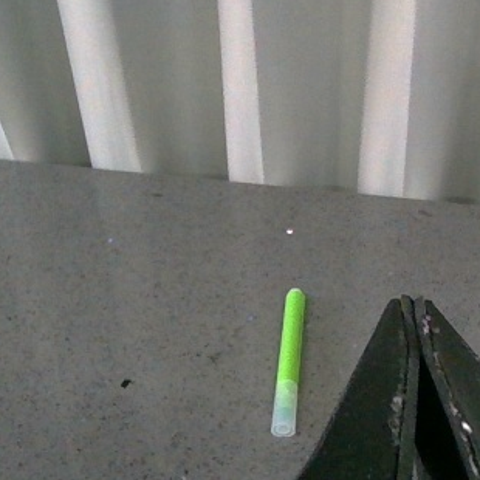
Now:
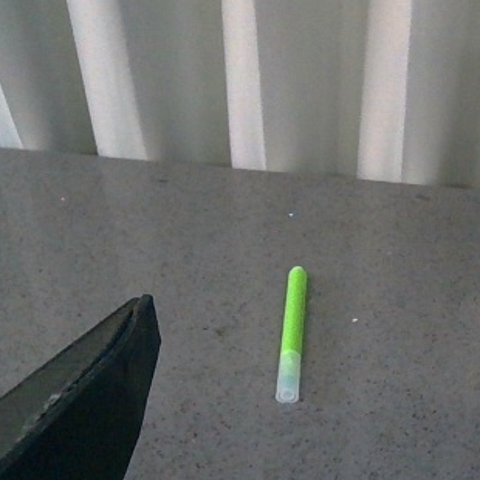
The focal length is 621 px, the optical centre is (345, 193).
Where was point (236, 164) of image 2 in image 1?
[233, 178]
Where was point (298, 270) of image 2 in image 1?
[295, 291]
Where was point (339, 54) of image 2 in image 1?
[340, 66]
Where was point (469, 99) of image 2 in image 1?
[474, 113]
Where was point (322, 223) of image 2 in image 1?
[321, 241]
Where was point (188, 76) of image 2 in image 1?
[184, 86]
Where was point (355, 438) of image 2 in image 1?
hidden
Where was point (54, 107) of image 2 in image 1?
[47, 117]
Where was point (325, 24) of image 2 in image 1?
[326, 34]
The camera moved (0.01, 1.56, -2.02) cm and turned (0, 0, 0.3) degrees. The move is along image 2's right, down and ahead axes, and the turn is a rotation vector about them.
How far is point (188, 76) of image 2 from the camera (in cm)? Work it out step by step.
Match in image 1: (184, 86)
Lens distortion: small
Without the rotation = (184, 86) rotated by (0, 0, -0.3) degrees = (183, 87)
Disparity in y = 87 − 76 = 11 px
Pixels from centre = 87 − 193 = -106 px
Depth = (focal length × move down − pixels from centre × move ahead) ÷ disparity = (621 × 1.56 − (-106) × (-2.02)) ÷ 11 = (968.76 − 214.12) ÷ 11 = 754.64 ÷ 11 = 68.6 cm
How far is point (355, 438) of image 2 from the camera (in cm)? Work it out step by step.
Match in image 1: hidden, so can't triangulate
Depth ≈ 40.3 cm
